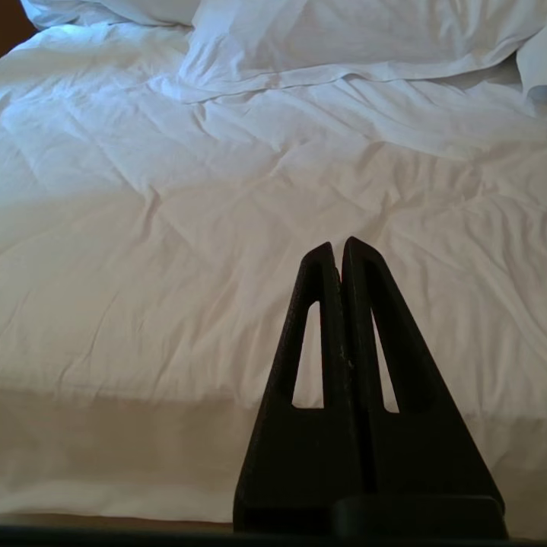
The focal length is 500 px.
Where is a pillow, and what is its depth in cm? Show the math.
Location: (268, 43)
Endpoints: (189, 50), (515, 50)
Apparent span = 515 - 189 = 326 px
Physical span: about 62.3 cm
Depth = focal length * physical span / apparent span = 500 * 62.3 / 326 = 95.6 cm
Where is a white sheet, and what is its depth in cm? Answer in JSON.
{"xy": [59, 243], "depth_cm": 61.8}
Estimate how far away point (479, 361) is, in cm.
48.9
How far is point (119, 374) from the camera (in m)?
0.502
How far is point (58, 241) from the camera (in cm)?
62.3
